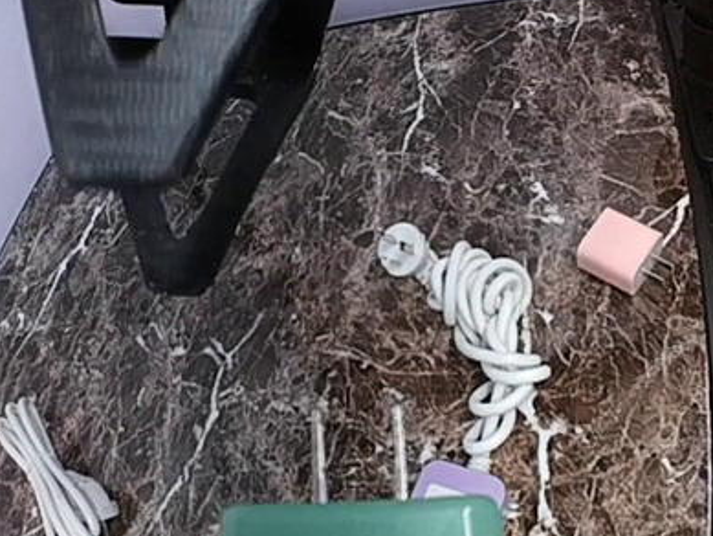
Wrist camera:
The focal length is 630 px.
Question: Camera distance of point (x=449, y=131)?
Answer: That's 0.509 metres.

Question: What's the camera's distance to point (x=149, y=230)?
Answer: I'd estimate 0.149 metres.

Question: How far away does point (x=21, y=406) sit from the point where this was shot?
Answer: About 0.462 metres from the camera.

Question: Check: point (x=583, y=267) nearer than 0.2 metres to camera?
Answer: no

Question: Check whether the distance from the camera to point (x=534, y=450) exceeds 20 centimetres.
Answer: yes

